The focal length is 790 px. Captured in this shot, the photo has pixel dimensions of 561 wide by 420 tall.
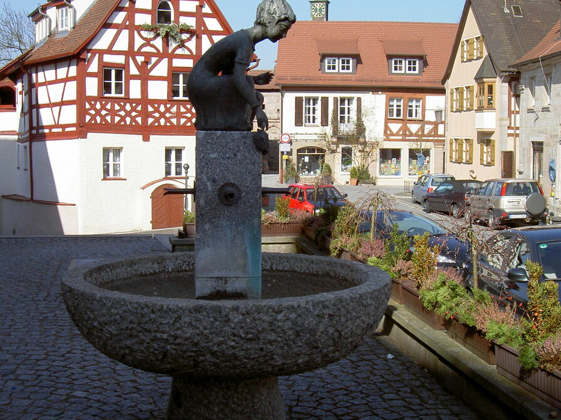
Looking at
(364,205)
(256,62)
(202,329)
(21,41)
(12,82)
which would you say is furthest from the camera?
(21,41)

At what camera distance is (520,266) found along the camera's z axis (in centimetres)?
892

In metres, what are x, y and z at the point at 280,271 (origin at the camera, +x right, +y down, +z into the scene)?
(0.00, 0.48, 6.07)

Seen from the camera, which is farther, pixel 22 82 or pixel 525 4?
pixel 525 4

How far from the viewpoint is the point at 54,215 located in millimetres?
30220

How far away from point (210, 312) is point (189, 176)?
27.6 meters

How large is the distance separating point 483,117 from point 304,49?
14855mm

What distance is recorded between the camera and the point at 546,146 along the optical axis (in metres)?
32.3

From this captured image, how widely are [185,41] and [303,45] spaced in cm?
2153

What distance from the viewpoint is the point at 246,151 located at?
497 centimetres

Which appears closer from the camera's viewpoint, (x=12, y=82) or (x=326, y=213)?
(x=326, y=213)

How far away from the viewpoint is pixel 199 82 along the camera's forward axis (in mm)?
5154

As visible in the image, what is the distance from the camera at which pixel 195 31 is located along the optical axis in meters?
29.8

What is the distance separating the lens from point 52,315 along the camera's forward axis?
9665 mm

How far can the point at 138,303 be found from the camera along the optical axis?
3971 mm

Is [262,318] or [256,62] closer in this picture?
[262,318]

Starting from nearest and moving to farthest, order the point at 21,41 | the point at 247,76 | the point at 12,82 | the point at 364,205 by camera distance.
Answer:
the point at 247,76 → the point at 364,205 → the point at 12,82 → the point at 21,41

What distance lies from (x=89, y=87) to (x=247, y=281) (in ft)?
83.9

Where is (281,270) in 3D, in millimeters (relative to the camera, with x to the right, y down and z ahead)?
(10, 462, 6073)

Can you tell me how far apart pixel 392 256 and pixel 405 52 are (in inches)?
1668

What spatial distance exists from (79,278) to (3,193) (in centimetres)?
3451

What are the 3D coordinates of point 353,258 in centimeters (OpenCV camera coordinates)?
(99, 66, 1075)

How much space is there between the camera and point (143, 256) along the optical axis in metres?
5.98
